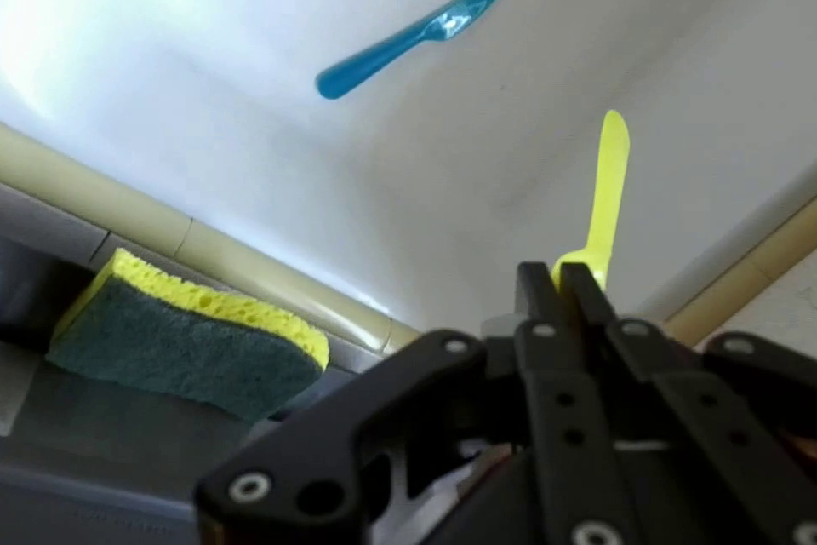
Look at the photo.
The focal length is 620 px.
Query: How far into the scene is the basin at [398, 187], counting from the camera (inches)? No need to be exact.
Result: about 22 in
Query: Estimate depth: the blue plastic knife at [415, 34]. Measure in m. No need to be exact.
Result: about 0.49 m
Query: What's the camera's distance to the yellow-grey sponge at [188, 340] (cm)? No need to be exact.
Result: about 30 cm
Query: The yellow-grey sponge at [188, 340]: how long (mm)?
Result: about 117 mm
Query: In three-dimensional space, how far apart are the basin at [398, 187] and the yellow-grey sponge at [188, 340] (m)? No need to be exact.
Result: about 0.29 m
